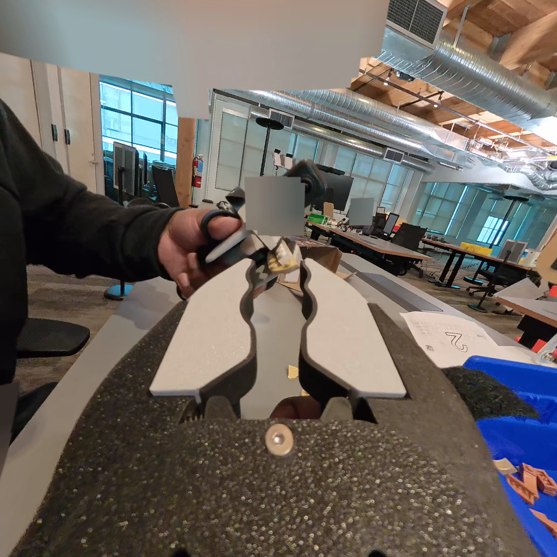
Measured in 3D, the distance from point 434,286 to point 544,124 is 2.6 meters.
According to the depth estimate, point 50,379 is 1.0 meters from the camera.
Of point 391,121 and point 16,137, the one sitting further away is point 391,121.
